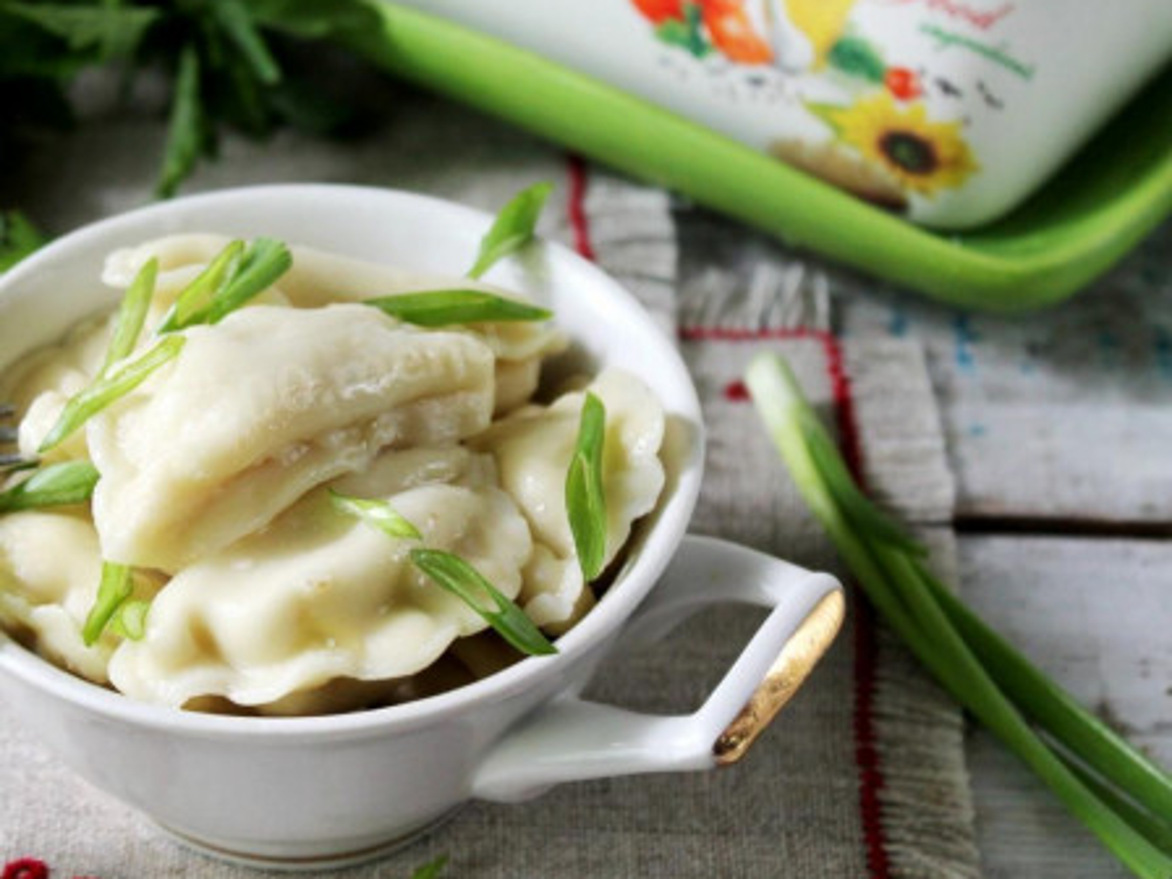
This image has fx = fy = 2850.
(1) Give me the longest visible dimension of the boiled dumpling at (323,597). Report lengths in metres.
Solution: 0.063 metres.
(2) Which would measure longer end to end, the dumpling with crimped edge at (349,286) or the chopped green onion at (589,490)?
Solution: The dumpling with crimped edge.
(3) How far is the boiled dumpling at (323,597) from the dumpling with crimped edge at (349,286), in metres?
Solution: 0.068 metres.
